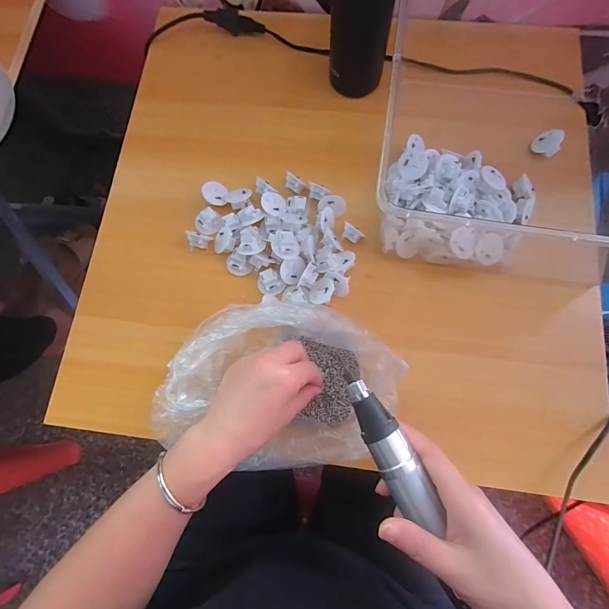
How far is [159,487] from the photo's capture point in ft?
0.908

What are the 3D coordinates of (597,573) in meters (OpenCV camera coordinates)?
(0.686, 0.631, 0.817)

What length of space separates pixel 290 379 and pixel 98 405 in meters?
0.251

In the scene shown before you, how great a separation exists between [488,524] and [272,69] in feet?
1.962

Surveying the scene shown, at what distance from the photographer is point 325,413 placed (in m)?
0.361

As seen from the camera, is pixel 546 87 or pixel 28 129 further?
pixel 28 129

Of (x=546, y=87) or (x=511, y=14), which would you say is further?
(x=511, y=14)

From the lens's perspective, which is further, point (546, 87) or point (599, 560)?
point (599, 560)

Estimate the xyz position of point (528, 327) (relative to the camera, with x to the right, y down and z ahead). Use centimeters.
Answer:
(26.2, 2.6, 40.8)

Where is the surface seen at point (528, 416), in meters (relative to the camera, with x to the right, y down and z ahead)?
(0.244, 0.122, 0.380)

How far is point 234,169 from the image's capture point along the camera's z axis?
18.52 inches

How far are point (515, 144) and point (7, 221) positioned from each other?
848mm

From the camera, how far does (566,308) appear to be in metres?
0.404

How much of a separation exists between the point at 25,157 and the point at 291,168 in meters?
0.906

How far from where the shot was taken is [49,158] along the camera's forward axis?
0.983 metres

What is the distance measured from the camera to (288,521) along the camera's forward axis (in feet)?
1.552

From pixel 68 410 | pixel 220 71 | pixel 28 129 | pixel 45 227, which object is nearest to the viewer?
pixel 68 410

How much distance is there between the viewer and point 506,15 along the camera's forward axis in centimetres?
53.2

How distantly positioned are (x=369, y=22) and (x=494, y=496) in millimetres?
982

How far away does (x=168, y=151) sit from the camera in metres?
0.461

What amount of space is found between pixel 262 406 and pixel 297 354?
2.60 inches

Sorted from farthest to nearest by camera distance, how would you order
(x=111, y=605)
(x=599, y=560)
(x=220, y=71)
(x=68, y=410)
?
(x=599, y=560), (x=220, y=71), (x=68, y=410), (x=111, y=605)

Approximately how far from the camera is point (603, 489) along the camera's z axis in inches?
14.40
